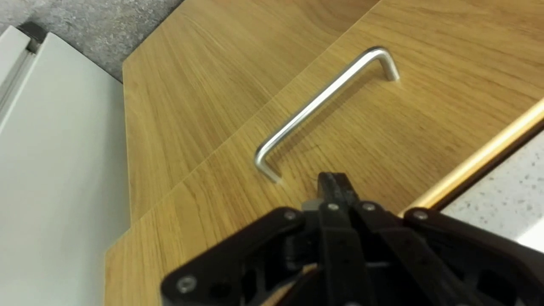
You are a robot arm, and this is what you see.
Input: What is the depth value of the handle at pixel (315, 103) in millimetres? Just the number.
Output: 218
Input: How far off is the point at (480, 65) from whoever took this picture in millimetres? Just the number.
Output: 191
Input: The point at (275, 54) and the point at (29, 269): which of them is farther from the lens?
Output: point at (275, 54)
